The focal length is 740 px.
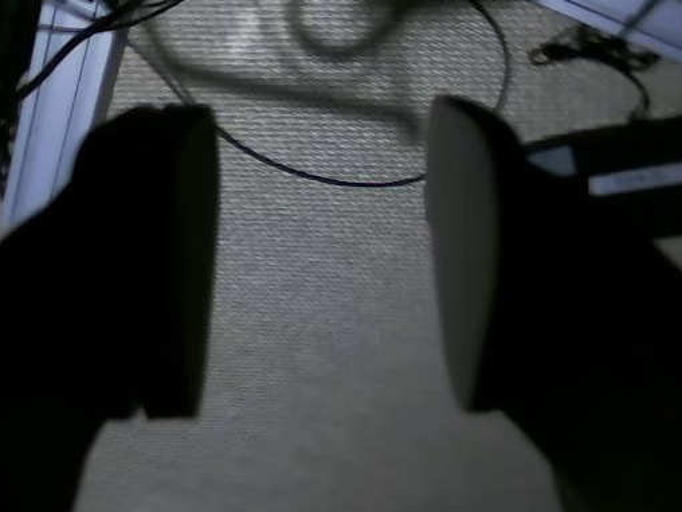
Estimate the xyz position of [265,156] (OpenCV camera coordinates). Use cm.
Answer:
(-7.3, -9.5, 69.4)

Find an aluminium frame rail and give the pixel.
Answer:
(661,8)

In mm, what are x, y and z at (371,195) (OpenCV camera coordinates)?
(28, -58, 695)

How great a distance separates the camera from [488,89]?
2.116ft

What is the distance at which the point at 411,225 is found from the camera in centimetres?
71.4

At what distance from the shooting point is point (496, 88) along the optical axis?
2.114 ft

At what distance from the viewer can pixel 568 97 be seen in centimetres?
64.9

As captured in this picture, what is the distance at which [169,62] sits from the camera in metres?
0.65

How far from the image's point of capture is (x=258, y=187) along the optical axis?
69.7cm

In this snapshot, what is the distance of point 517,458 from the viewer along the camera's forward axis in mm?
873

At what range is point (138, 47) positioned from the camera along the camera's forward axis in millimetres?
638

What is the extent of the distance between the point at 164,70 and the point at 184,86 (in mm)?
23

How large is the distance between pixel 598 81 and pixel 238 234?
1.187 ft
